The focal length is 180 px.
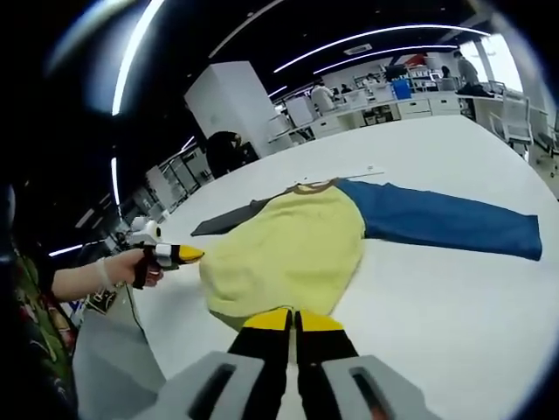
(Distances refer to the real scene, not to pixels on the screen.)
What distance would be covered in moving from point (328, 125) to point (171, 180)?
586.4cm

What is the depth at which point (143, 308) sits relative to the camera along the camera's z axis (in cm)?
37.7

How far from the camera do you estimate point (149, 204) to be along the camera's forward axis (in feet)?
15.864

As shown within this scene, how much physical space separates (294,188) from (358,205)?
21.5cm

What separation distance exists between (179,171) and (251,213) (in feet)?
21.863

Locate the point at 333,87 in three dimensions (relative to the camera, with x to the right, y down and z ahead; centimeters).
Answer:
(163.5, -521.0, 551.8)

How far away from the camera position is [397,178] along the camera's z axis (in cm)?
33.5

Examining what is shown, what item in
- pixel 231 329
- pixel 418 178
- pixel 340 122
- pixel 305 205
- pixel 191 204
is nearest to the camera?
pixel 231 329

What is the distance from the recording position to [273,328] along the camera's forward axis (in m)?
0.083

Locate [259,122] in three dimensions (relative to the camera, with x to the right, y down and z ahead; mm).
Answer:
(-529, -1739, 2803)

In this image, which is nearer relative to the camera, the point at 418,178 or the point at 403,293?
the point at 403,293

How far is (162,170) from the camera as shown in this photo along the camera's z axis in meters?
5.180

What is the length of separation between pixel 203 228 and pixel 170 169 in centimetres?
653.2

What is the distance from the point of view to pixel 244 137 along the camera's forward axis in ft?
8.920

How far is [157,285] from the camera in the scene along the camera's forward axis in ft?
1.466

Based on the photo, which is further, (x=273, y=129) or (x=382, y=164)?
(x=273, y=129)

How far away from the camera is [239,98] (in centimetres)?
246.5
